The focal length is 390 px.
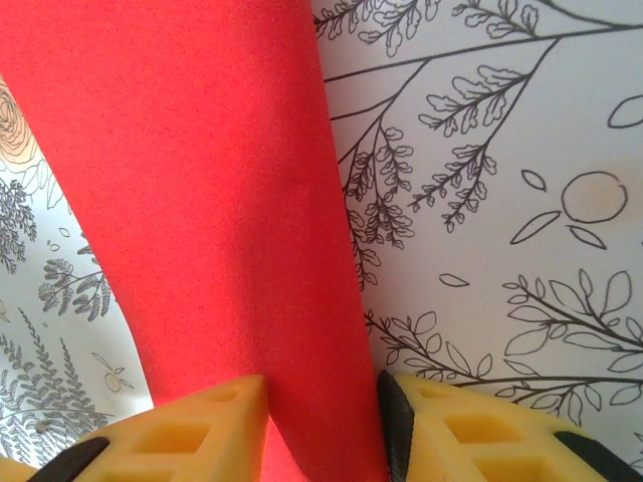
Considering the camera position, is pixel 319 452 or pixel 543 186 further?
pixel 319 452

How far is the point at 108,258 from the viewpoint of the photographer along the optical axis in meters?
0.126

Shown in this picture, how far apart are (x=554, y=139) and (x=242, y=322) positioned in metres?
0.078

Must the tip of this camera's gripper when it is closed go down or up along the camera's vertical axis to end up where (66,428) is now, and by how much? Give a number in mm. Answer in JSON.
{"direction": "down", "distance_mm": 48}

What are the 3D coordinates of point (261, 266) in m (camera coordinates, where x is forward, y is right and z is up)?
(0.090, -0.014, -0.006)

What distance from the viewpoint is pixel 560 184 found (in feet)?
0.217

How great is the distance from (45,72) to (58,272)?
71 mm

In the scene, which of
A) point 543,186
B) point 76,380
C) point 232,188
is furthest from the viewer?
point 76,380

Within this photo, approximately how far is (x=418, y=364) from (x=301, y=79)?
6.5 cm

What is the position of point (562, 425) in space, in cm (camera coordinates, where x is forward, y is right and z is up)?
(6.4, 3.9, -3.0)

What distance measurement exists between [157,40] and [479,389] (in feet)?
0.342

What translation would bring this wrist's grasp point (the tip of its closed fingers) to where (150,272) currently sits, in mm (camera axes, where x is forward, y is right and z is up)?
(22, -53, 26)

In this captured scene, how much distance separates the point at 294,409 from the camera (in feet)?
0.303

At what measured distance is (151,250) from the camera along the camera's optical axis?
0.112 metres

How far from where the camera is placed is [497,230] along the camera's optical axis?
7.3 centimetres

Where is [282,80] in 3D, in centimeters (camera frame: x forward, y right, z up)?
(7.6, -0.8, 3.1)

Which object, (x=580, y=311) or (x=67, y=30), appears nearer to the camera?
(x=580, y=311)

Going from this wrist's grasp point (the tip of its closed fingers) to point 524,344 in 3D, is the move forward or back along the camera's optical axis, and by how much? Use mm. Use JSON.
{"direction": "back", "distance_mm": 18}

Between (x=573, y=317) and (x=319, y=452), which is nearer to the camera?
(x=573, y=317)

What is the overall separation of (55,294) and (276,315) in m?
0.109

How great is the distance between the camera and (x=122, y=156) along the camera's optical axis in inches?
4.27

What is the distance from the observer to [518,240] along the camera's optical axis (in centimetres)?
7.1

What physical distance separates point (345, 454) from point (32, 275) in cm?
14.1

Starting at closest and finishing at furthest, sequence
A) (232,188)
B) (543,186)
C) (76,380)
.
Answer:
(543,186) < (232,188) < (76,380)

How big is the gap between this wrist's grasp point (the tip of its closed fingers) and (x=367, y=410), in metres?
0.010

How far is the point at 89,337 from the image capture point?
0.477 feet

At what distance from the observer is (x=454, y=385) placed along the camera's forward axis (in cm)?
8.4
